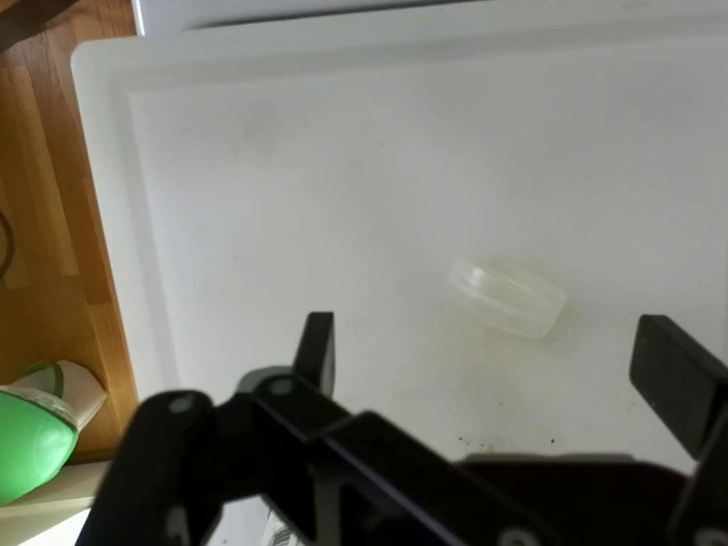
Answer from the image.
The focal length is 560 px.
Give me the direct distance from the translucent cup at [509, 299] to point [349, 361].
roughly 3.0 in
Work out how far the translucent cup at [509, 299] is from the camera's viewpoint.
roughly 9.6 in
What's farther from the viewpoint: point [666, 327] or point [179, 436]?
point [666, 327]
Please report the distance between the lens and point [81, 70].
roughly 8.9 in
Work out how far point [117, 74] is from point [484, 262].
roughly 6.7 in
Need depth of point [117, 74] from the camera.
roughly 9.0 in
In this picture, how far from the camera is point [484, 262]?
roughly 9.4 in
